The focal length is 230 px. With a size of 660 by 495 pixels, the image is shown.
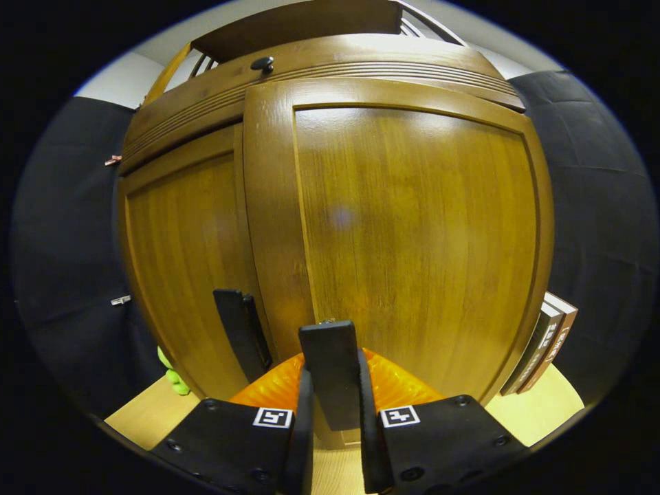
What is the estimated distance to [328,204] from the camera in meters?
0.135

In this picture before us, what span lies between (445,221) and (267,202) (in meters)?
0.117

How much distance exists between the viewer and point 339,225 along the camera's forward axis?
13.8cm

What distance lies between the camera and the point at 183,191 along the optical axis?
0.495 ft

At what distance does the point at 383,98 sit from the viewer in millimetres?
115

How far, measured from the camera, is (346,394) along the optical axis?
105 mm

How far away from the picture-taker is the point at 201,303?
0.571 feet

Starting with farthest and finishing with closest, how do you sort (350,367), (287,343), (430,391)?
(287,343)
(350,367)
(430,391)

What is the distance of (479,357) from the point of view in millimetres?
169

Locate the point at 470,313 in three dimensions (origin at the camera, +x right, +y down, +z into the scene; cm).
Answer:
(12.0, 6.3, 15.3)

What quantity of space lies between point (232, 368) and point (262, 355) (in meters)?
0.088

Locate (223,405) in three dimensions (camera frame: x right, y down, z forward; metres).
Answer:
(-0.046, 0.075, 0.062)

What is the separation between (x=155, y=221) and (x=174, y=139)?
0.290 ft

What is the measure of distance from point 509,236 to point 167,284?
12.51 inches

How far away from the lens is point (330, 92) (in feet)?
0.377

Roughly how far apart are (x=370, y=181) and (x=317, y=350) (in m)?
0.118

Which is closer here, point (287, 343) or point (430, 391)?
point (430, 391)

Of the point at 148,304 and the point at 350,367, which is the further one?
the point at 148,304

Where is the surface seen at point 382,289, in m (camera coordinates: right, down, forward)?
(0.036, 0.033, 0.147)

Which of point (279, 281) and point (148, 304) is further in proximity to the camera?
point (148, 304)

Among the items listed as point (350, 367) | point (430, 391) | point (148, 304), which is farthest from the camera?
point (148, 304)

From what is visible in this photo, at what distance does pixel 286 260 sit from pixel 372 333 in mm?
91

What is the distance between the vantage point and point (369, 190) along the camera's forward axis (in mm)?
133
